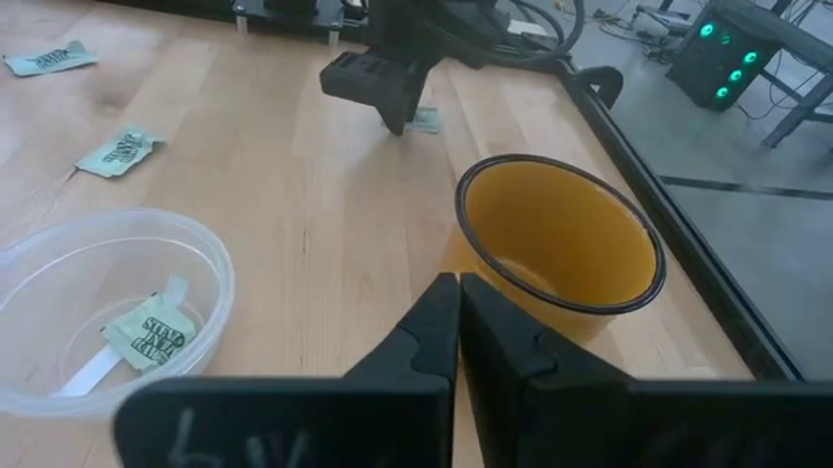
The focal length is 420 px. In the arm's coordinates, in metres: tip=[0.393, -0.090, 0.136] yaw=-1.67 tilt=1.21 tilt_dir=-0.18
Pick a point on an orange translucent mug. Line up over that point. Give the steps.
Orange translucent mug: at (553, 238)
Where the gripper would land: below the image
Error right in the image: about 0.098 m
Error up in the image: about 0.136 m
Image right, in the arm's axes = (cos(yaw), sin(yaw)) = (cos(-1.67), sin(-1.67)) = (-0.099, -0.995)
Image up, in the arm's axes = (-sin(yaw), cos(yaw)) = (0.995, -0.099)
Move = error right * image right + error up * image up = 0.098 * (-0.099, -0.995) + 0.136 * (0.995, -0.099) = (0.126, -0.111) m
New position = tip + move = (0.393, -0.090) + (0.126, -0.111) = (0.519, -0.201) m
Length of the move = sqrt(0.126^2 + (-0.111)^2) = 0.168 m
Lined up already (within 0.02 m)? 0.168 >= 0.02, so no
